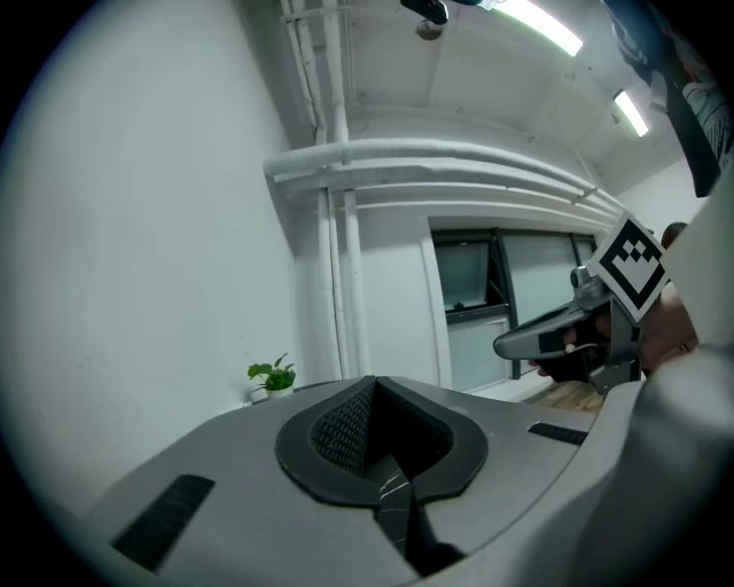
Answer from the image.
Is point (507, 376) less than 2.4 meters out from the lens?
yes
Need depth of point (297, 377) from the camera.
Estimated at 1.1 meters.
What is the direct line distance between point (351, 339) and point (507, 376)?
Roughly 1.8 meters in a straight line.
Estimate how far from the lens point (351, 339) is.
It's about 1.1 meters away.
